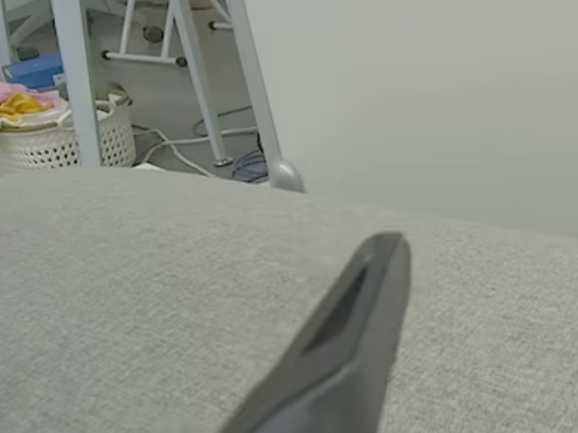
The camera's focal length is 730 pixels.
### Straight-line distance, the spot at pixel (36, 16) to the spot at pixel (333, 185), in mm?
~2335 millimetres

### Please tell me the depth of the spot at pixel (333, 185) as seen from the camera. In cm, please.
~78.6 centimetres

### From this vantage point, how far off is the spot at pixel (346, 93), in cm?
~71.1 centimetres

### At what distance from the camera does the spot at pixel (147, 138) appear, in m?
~1.814 metres

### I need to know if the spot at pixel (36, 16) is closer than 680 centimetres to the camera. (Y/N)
Y

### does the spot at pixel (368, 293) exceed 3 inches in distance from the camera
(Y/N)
Y

